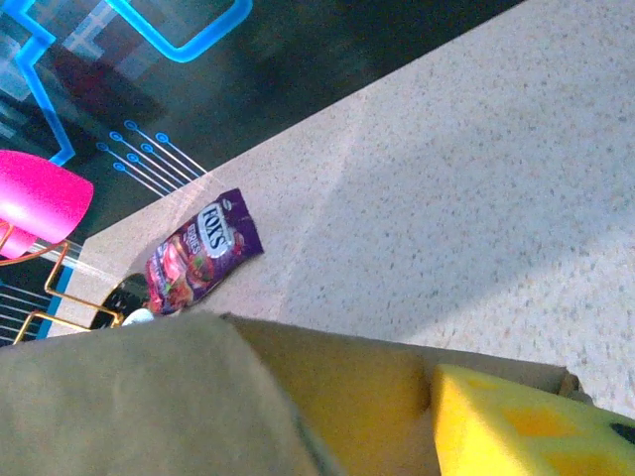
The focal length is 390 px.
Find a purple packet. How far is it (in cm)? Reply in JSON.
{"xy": [216, 240], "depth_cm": 45.0}
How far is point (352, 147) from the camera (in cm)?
43.2
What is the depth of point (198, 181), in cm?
61.3
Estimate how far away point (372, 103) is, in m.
0.446
